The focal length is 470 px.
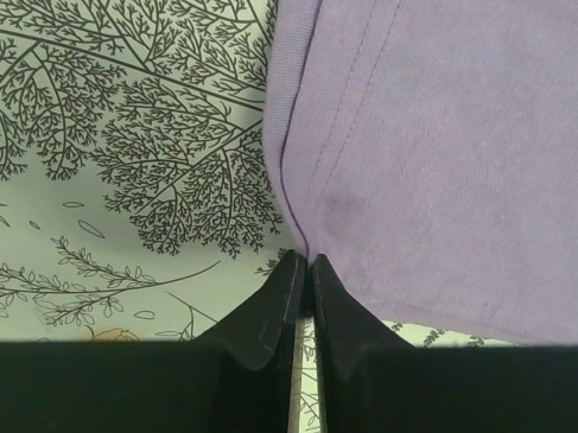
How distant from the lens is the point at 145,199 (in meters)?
0.144

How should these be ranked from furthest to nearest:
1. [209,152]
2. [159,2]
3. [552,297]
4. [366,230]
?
[552,297]
[366,230]
[209,152]
[159,2]

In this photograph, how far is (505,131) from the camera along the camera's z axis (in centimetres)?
14.5

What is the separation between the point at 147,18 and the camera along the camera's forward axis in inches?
4.60

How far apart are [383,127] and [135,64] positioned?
0.073m

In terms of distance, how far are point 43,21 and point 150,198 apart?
0.054m

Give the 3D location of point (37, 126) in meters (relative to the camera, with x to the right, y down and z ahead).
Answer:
(-0.069, -0.025, 0.129)

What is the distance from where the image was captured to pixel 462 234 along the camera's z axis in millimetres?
163

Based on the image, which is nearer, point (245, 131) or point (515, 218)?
point (245, 131)

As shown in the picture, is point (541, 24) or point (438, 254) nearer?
point (541, 24)

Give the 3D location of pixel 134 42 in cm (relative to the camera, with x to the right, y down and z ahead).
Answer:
(-3.9, -4.5, 12.0)

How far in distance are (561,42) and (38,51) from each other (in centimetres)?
14.5

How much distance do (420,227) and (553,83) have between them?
0.201ft

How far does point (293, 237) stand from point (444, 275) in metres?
0.060

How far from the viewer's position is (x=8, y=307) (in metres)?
0.161

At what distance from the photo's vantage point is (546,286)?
180 mm

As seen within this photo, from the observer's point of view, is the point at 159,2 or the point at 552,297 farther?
the point at 552,297

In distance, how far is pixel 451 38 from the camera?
128mm

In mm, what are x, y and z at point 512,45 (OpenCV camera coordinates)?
(65, -50, 131)

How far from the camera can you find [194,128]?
133 millimetres

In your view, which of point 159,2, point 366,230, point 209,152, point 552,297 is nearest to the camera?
point 159,2

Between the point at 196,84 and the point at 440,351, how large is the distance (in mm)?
110

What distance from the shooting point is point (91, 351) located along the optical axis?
35mm
